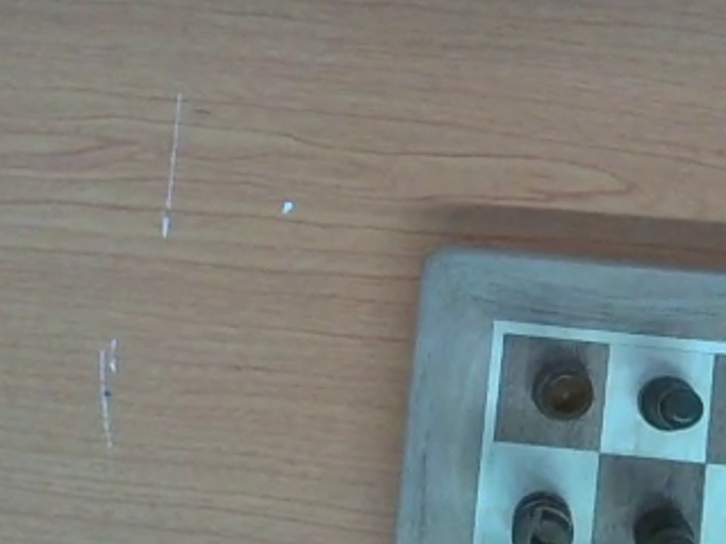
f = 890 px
Comparing how far point (547,285) and point (101,533) are from the camera, the nearer is point (547,285).
Comparing how far point (533,474) and point (12,162) are from the camera, the nearer is point (533,474).
From the look of it, point (529,103) is 27.9 cm from the camera.
Seen from the camera, point (376,26) lies at a depth of 29.0 cm.
The actual distance between point (533,474) and point (169,21) is close to 18.6 cm.
Measured from the camera, point (169,21) is 30.2 cm away.
